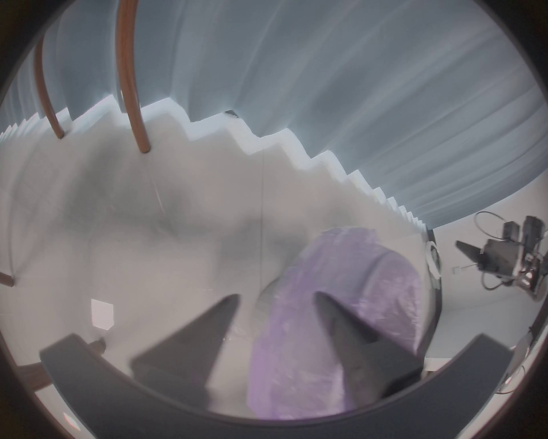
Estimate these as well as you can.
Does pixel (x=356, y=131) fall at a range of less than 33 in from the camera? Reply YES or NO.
YES
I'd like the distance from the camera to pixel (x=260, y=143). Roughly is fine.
42 cm
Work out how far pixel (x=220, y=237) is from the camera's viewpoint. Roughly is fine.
29 cm
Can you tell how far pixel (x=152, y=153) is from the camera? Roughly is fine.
26 cm
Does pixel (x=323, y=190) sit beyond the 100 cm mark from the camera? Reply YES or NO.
NO
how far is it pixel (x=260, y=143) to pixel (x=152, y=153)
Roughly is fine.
30 cm
